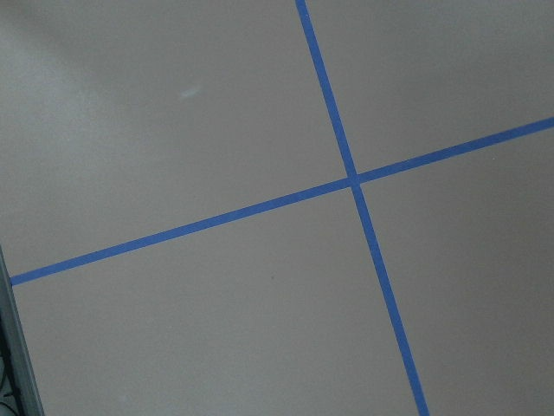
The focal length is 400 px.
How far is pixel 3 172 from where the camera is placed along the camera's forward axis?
44.3 cm

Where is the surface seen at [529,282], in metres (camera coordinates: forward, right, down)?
(0.400, 0.252, 0.072)

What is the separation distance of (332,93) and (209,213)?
18.0cm

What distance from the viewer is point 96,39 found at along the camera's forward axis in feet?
1.438

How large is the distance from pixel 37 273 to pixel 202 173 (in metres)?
0.212

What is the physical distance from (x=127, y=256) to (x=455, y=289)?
1.125 ft

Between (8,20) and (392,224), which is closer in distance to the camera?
(392,224)

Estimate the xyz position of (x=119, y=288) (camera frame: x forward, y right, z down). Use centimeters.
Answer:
(43.2, -16.9, 8.4)

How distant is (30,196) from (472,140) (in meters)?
0.471

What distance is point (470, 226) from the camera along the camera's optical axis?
405 mm

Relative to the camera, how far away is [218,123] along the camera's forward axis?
0.425 m

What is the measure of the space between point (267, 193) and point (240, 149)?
0.179 ft

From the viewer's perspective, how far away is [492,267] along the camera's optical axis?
1.322 feet

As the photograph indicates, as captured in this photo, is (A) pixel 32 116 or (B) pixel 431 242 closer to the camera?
(B) pixel 431 242

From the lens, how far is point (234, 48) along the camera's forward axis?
0.425 m

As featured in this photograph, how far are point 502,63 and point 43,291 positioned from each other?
0.537 metres

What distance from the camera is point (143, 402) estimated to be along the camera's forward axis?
42.8 centimetres

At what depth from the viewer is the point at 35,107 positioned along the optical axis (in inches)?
17.40

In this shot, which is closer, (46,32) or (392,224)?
(392,224)

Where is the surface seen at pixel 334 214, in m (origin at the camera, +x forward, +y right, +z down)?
(0.415, 0.059, 0.005)

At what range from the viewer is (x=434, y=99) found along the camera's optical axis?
40.8cm
